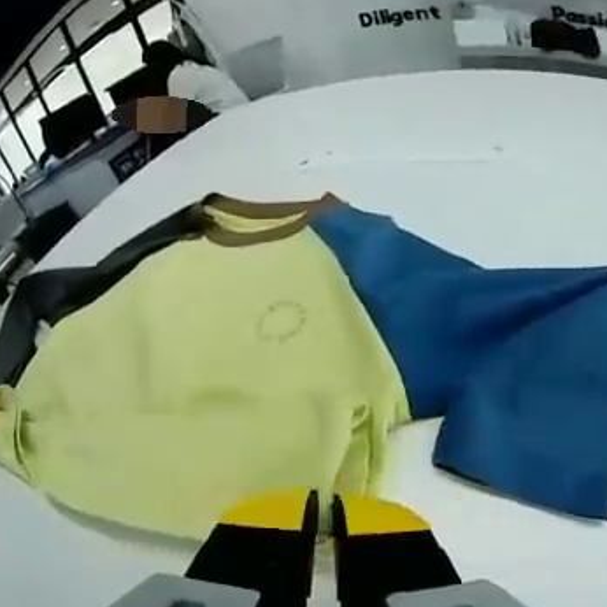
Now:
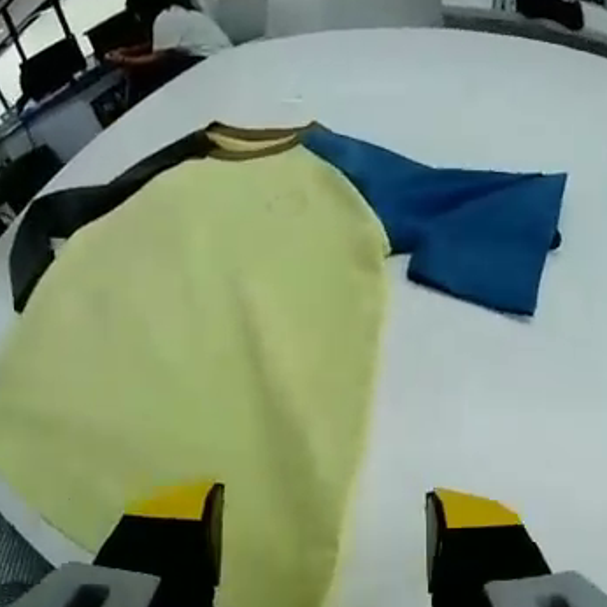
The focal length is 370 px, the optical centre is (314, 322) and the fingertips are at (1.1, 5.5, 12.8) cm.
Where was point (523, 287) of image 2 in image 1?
[598, 473]
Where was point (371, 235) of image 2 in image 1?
[382, 381]
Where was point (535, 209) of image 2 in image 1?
out of view
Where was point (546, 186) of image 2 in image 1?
out of view
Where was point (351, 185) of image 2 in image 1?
[362, 294]
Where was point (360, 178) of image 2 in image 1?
[374, 282]
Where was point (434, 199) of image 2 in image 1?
[480, 321]
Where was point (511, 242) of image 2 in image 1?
[585, 392]
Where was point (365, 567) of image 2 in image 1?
out of view
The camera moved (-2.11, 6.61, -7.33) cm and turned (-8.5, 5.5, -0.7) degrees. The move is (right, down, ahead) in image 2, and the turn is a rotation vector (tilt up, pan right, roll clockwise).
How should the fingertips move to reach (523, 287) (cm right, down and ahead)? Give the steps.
Same point in image 1: (598, 473)
Lens distortion: too large to triangulate
Depth ≈ 20.9 cm
Right of the camera ≈ 13.3 cm
Down from the camera ≈ -2.2 cm
Offset = (right, down, depth) − fingertips = (13.3, -2.2, 20.9) − (1.1, 5.5, 12.8) = (12.2, -7.7, 8.1) cm
Between the fingers? no
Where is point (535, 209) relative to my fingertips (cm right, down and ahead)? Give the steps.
Same point in image 1: out of view, so can't triangulate
Depth ≈ 22.4 cm
Right of the camera ≈ 16.0 cm
Down from the camera ≈ -8.2 cm
Offset = (right, down, depth) − fingertips = (16.0, -8.2, 22.4) − (1.1, 5.5, 12.8) = (14.9, -13.7, 9.6) cm
Between the fingers? no
